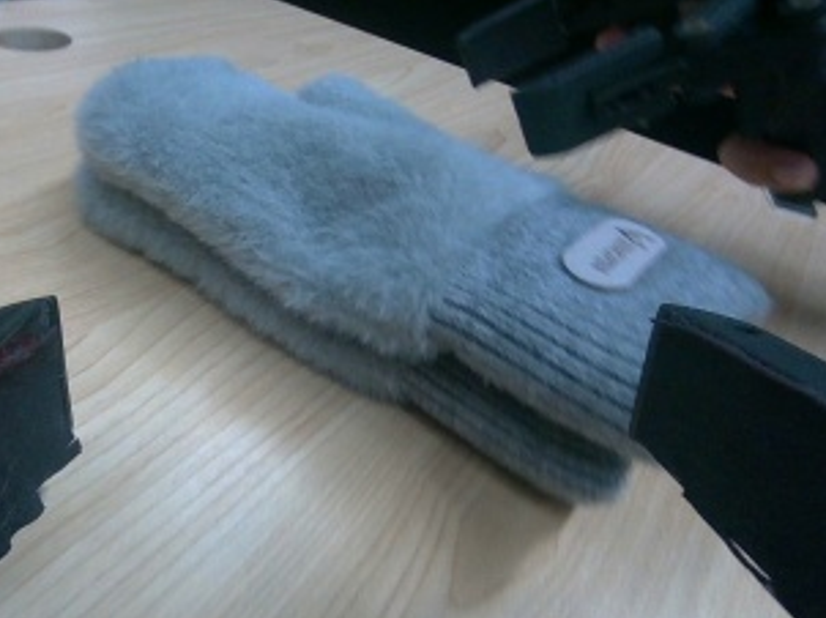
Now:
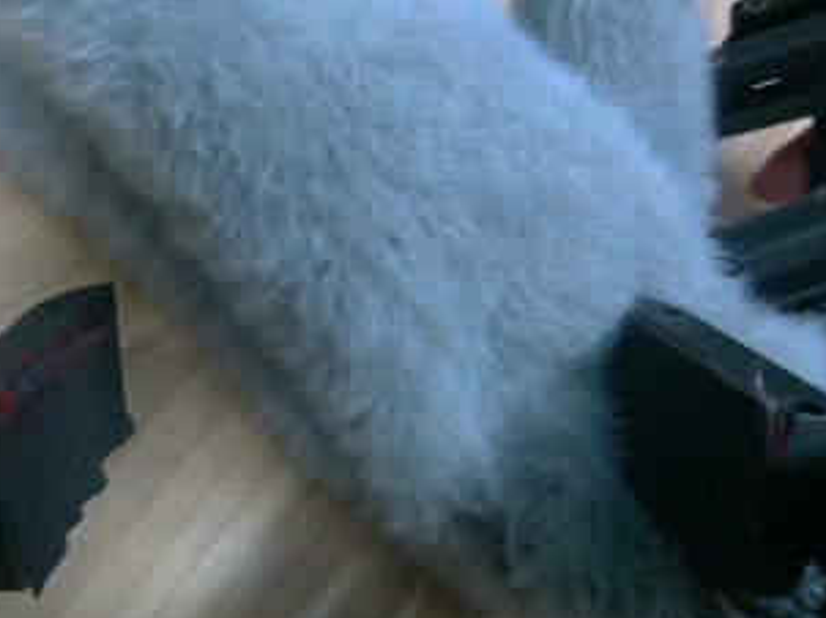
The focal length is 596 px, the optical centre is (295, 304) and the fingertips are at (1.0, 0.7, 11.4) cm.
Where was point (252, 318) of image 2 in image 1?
[243, 265]
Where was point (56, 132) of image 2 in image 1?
[126, 203]
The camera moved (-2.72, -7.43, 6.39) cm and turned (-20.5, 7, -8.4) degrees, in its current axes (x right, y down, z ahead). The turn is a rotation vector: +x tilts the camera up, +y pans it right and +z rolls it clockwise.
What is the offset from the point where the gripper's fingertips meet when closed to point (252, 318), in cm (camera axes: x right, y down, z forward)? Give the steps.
In image 1: (243, 265)
Lens distortion: small
Without the rotation = (243, 265) rotated by (20.5, -7, 8.4) degrees = (183, 19)
Shift in y = 19 - 318 = -299 px
Pixels from centre = 19 - 304 = -285 px
Depth = (focal length * move down - pixels from centre * move ahead) / shift = (596 * (-7.43) - (-285) * 6.39) / (-299) = (-4428.28 - (-1821.15)) / (-299) = -2607.13 / (-299) = 8.7 cm
Right of the camera = (x - centre x) * depth / focal length = (252 - 295) * 8.7 / 596 = -0.6 cm
Down from the camera = (y - centre y) * depth / focal length = (318 - 304) * 8.7 / 596 = 0.2 cm
Offset = (right, down, depth) - fingertips = (-0.6, 0.2, 8.7) - (1.0, 0.7, 11.4) = (-1.6, -0.5, -2.7) cm
Between the fingers? maybe
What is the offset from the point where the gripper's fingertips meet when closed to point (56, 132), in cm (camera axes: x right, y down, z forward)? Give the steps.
In image 1: (126, 203)
Lens distortion: small
Without the rotation = (126, 203) rotated by (20.5, -7, 8.4) degrees = (49, -89)
Shift in y = -89 - 132 = -221 px
Pixels from centre = -89 - 304 = -393 px
Depth = (focal length * move down - pixels from centre * move ahead) / shift = (596 * (-7.43) - (-393) * 6.39) / (-221) = (-4428.28 - (-2511.27)) / (-221) = -1917.01 / (-221) = 8.7 cm
Right of the camera = (x - centre x) * depth / focal length = (56 - 295) * 8.7 / 596 = -3.5 cm
Down from the camera = (y - centre y) * depth / focal length = (132 - 304) * 8.7 / 596 = -2.5 cm
Offset = (right, down, depth) - fingertips = (-3.5, -2.5, 8.7) - (1.0, 0.7, 11.4) = (-4.5, -3.2, -2.7) cm
Between the fingers? no
